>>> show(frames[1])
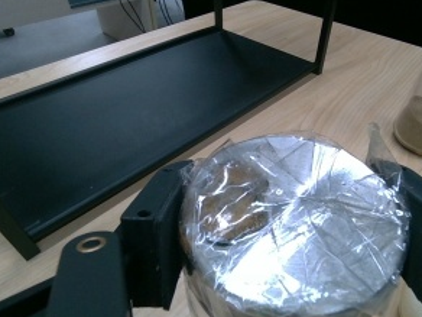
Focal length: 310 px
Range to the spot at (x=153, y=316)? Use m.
About 0.233m from the camera.
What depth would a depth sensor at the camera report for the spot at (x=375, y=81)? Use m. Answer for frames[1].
Somewhere near 0.490m.
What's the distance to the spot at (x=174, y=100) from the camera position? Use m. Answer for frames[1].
It's roughly 0.424m from the lens.
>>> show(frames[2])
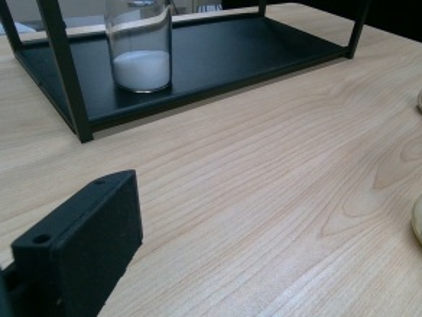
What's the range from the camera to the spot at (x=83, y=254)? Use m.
Close to 0.069m.
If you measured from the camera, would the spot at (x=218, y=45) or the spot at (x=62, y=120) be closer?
Pretty sure it's the spot at (x=62, y=120).
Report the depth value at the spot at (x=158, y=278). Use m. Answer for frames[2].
Somewhere near 0.201m.
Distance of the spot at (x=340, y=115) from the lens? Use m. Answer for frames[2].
I'd say 0.373m.
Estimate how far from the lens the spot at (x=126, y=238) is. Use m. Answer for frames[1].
I'd say 0.074m.
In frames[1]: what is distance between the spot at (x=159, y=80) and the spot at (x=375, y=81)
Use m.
It comes to 0.343m.
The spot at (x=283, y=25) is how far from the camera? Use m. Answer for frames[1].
Close to 0.683m.
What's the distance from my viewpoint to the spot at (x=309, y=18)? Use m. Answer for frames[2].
Roughly 0.740m from the viewpoint.
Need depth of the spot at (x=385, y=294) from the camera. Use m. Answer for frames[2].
Approximately 0.191m.
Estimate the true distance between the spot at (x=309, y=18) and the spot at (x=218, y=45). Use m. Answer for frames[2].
Estimated: 0.365m.
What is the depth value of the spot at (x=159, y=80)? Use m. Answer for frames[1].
The camera is 0.467m from the spot at (x=159, y=80).
